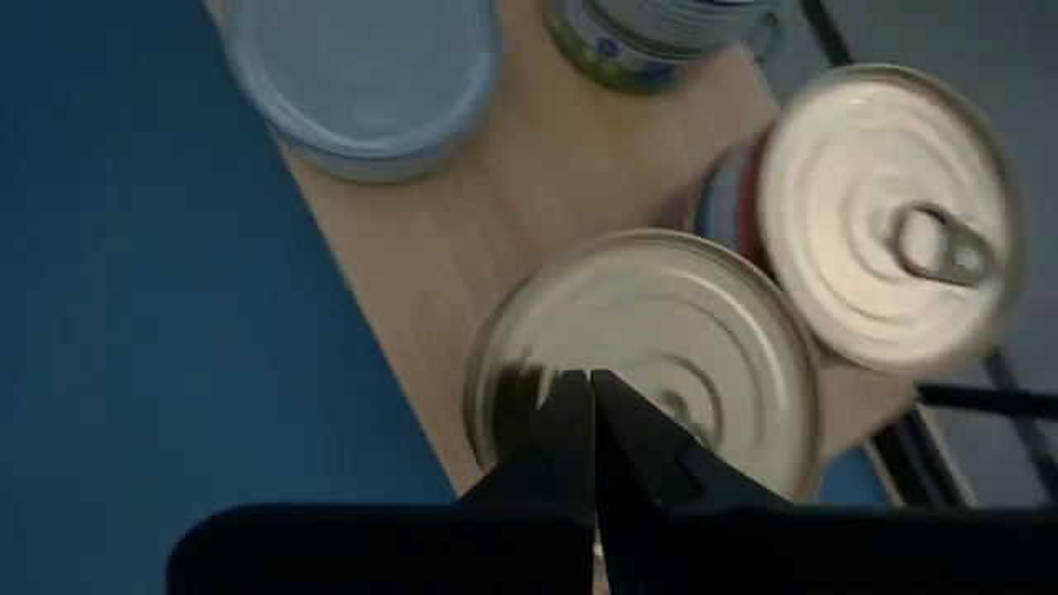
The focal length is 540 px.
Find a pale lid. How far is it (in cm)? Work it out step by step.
Location: (883, 167)
Opposite edges: (839, 72), (941, 369)
Size in the image = sqrt((941 - 839)**2 + (369 - 72)**2) = 314 px
Real size ~ 8.5 cm
Distance from the camera = focal length * real size / size in the image = 540 * 8.5 / 314 = 14.6 cm
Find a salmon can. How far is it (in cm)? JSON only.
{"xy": [648, 306], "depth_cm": 12.7}
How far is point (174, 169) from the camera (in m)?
0.225
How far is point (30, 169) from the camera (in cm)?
21.4
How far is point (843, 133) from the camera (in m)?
0.144
